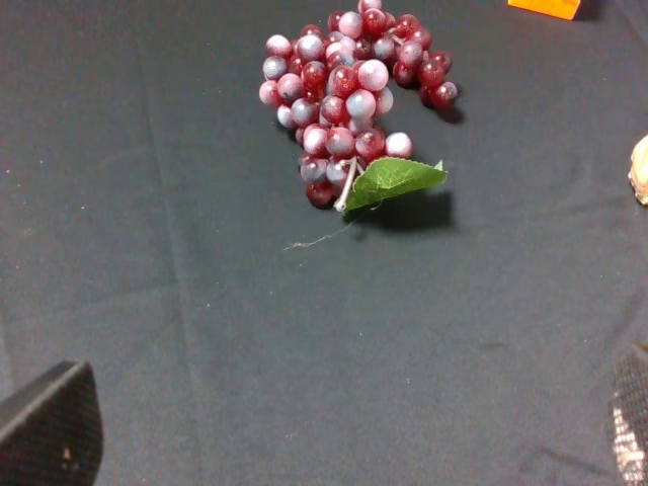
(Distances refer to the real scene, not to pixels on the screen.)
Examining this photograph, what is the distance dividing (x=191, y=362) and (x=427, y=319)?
0.147m

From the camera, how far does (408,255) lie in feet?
1.350

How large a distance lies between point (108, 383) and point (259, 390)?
87 millimetres

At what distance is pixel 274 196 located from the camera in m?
0.431

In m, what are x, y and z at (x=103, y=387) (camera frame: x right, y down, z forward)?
(-0.127, 0.085, 0.359)

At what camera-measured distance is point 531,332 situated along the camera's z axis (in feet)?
1.267

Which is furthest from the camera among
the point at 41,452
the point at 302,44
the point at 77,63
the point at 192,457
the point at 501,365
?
the point at 77,63

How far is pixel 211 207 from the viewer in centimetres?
42.5

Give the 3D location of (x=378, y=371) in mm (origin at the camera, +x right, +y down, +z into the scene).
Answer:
(33, 79, 370)

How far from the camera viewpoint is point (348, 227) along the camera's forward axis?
42.1 cm

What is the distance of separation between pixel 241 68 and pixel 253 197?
124 millimetres

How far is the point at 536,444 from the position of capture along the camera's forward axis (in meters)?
0.351

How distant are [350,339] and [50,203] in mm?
224

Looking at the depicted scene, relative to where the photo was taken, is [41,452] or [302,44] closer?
[41,452]

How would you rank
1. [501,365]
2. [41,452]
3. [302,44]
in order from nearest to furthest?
[41,452]
[501,365]
[302,44]

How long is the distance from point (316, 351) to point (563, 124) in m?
0.264

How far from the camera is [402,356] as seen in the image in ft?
1.231

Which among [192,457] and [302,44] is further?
[302,44]

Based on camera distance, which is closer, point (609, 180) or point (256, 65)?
point (609, 180)

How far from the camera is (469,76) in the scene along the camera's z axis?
49.6 centimetres

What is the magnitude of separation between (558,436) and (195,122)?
0.323m

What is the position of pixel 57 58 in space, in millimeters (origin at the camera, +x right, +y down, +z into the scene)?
(-210, -143, 489)

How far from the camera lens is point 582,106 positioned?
48.4 centimetres
